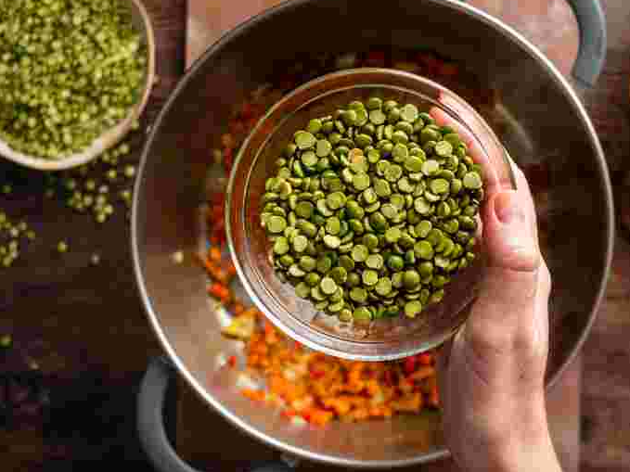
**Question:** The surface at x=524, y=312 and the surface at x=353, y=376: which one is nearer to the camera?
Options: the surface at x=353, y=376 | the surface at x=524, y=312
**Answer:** the surface at x=524, y=312

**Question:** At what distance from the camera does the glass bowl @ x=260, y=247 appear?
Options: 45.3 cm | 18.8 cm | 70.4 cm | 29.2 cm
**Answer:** 45.3 cm

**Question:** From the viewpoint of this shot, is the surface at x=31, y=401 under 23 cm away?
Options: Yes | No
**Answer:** No

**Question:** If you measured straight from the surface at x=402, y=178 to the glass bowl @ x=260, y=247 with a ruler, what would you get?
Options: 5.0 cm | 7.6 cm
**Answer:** 7.6 cm

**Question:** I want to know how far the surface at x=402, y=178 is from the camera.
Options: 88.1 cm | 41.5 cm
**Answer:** 41.5 cm

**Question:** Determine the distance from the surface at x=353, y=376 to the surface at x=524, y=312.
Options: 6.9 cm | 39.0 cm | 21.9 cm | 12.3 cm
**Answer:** 12.3 cm

